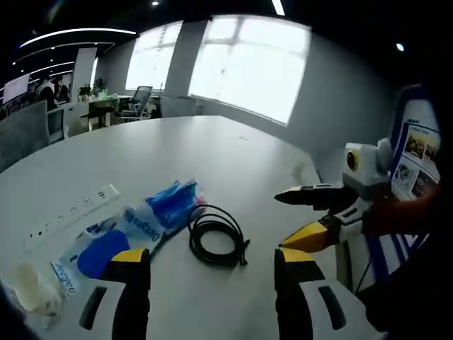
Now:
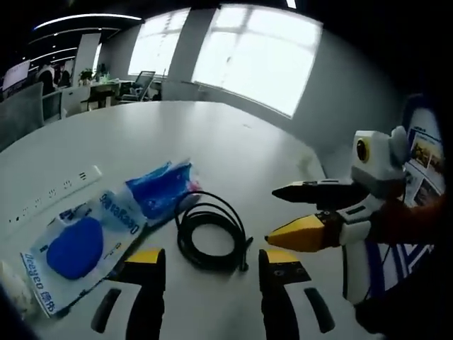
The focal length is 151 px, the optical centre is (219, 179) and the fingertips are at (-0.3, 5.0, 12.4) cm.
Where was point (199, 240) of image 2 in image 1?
[207, 242]
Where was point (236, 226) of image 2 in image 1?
[235, 231]
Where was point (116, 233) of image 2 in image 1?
[140, 241]
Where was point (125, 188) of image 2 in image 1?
[145, 205]
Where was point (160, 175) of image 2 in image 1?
[172, 193]
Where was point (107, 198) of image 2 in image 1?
[129, 214]
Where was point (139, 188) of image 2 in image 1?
[156, 205]
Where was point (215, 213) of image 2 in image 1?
[218, 221]
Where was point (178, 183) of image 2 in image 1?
[186, 198]
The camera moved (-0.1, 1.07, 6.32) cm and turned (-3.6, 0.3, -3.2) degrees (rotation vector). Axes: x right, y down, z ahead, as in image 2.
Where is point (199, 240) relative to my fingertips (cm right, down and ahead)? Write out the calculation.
Match in image 1: (207, 242)
Lens distortion: too large to triangulate
Depth: about 21.5 cm
Right of the camera: about -3.0 cm
Down from the camera: about 9.1 cm
Offset = (right, down, depth) - fingertips = (-3.0, 9.1, 21.5) - (-0.3, 5.0, 12.4) = (-2.7, 4.1, 9.1) cm
Between the fingers? no
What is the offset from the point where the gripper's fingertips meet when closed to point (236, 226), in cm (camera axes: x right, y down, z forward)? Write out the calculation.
Match in image 1: (235, 231)
Lens distortion: small
Without the rotation = (235, 231) rotated by (3.6, -0.3, 3.2) degrees = (231, 221)
Parallax in x = 231 - 236 = -5 px, too small to triangulate
Depth: about 24.7 cm
Right of the camera: about 2.8 cm
Down from the camera: about 7.9 cm
Offset = (right, down, depth) - fingertips = (2.8, 7.9, 24.7) - (-0.3, 5.0, 12.4) = (3.1, 2.9, 12.3) cm
Between the fingers? no
